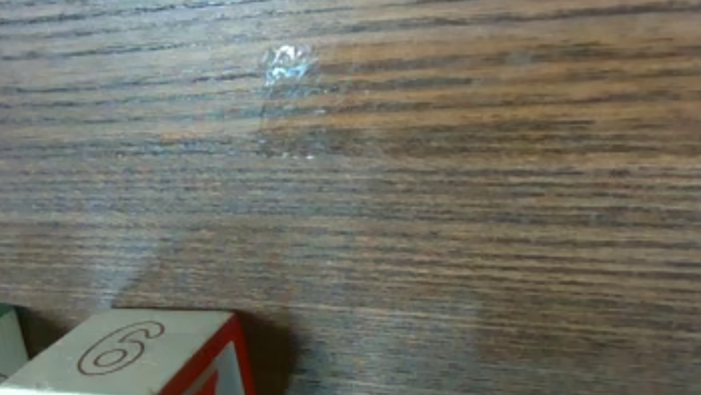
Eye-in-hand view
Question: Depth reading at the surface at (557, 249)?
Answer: About 9.8 cm.

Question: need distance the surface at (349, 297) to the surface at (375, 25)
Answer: About 4.6 cm.

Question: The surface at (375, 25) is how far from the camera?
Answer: About 9.6 cm.

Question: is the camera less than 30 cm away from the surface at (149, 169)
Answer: Yes.

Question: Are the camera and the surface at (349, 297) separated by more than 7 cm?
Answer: Yes.

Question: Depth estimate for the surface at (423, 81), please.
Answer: About 9.6 cm.

